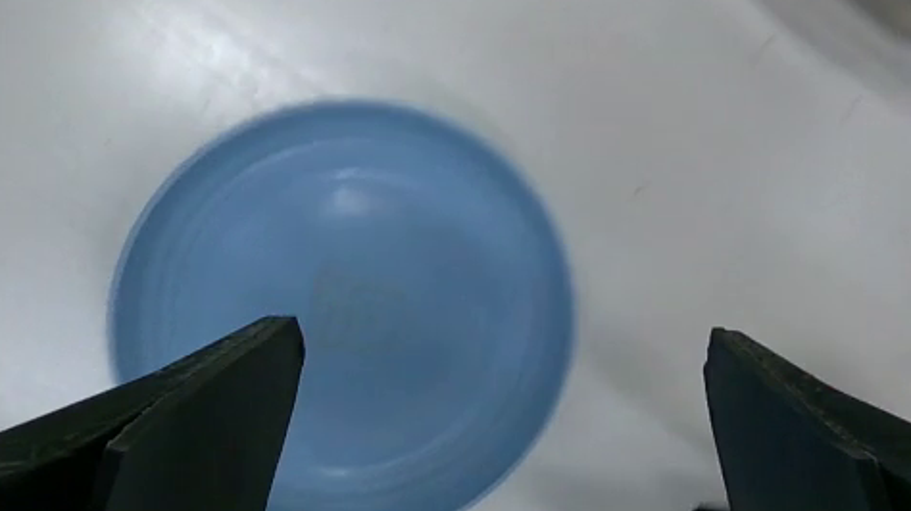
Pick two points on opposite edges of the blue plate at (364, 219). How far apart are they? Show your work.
True size ~ 20.1 cm
Edge pixels: (201, 152), (507, 473)
Size in pixels = sqrt((507 - 201)**2 + (473 - 152)**2) = 443 px
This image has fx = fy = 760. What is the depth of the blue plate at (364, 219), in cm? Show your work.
Depth = focal length * true size / size in pixels = 760 * 20.1 / 443 = 34.5 cm
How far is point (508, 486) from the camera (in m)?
0.38
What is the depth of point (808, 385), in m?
0.11
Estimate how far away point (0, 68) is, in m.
0.30
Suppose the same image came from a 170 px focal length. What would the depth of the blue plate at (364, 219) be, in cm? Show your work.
Depth = focal length * true size / size in pixels = 170 * 20.1 / 443 = 7.7 cm
